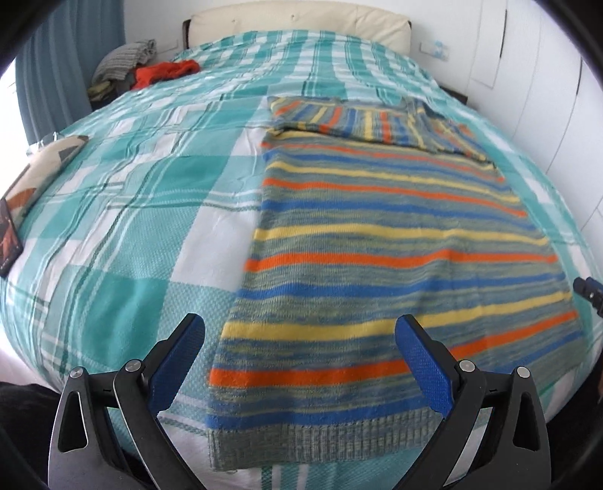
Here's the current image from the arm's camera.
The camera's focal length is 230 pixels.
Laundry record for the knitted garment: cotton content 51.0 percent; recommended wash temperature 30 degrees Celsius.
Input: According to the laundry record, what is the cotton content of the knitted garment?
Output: 51.0 percent
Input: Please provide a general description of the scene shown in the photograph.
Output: The photograph shows a bedroom in which a striped knitted garment lies folded on a large bed with a teal and white cover. A red cloth and other folded fabric rest near the far left side of the bed, close to a blue-grey curtain. Black gripper fingers with blue pads are visible in the foreground.
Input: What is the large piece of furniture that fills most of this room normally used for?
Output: Sleeping or resting
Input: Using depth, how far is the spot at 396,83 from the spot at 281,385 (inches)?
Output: Measured point to point, the spot at 396,83 and the spot at 281,385 are 40.0 in apart.
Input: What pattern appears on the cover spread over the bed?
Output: The cover has a checked pattern in teal and white.
